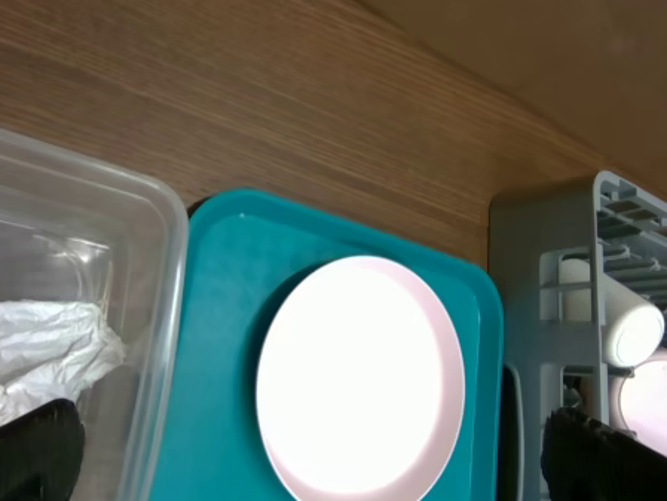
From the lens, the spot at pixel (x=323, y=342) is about 35.3 cm away.
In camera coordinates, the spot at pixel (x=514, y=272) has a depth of 45.3 cm.
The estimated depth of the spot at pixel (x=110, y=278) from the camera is 27.9 cm.
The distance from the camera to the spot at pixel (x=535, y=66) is 48.9 cm.
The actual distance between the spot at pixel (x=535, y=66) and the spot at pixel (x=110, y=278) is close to 44.1 cm.
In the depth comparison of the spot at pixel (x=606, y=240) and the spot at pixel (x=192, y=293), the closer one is the spot at pixel (x=192, y=293).
